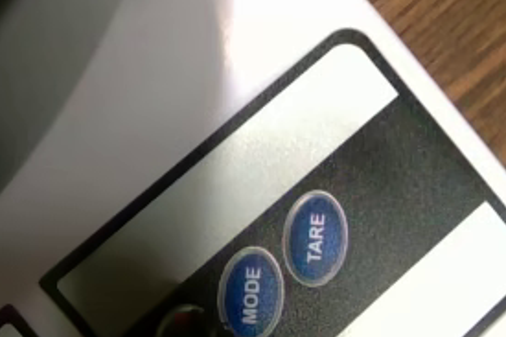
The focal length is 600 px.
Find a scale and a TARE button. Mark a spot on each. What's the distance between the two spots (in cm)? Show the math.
Scale: pixel (260, 179), depth ≈ 10.0 cm
TARE button: pixel (317, 220), depth ≈ 10.0 cm
Gap across the image ≈ 1.2 cm
Depth gap = 10.0 − 10.0 = 0.0 cm
Total distance = √(gap across the image² + depth gap²) = √(1.2² + 0.0²) = 1.2 cm
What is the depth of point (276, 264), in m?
0.099
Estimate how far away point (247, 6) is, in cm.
10.2
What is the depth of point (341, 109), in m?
0.102
